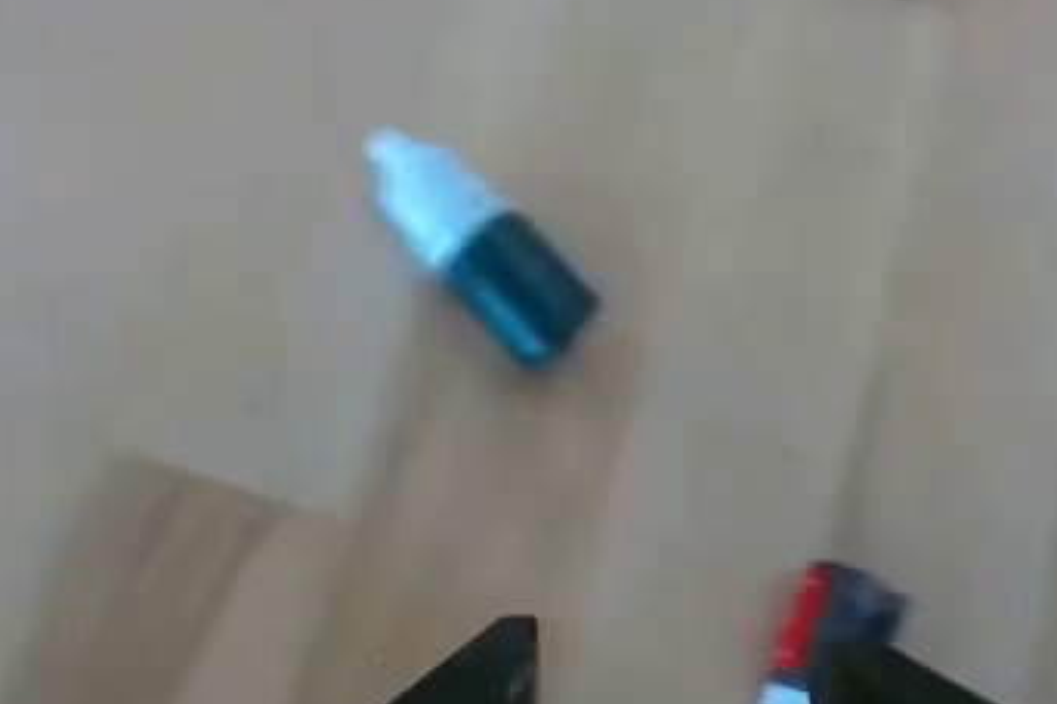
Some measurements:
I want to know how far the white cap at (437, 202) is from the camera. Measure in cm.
It's about 17 centimeters away.
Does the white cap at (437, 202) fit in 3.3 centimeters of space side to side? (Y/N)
Y
